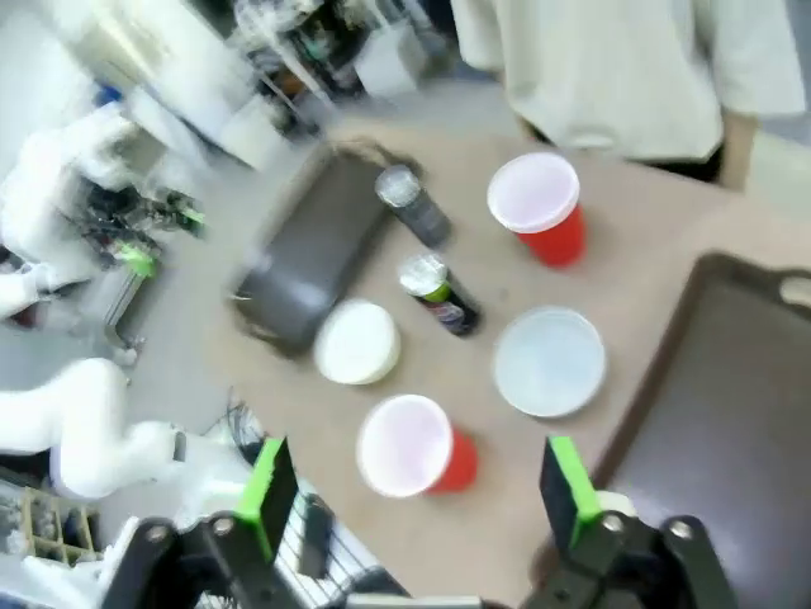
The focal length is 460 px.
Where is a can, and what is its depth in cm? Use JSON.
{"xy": [426, 279], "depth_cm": 48.7}
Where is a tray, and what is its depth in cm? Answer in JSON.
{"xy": [711, 444], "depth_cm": 35.6}
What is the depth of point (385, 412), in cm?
45.6
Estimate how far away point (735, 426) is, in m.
0.35
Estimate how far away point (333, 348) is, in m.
0.62
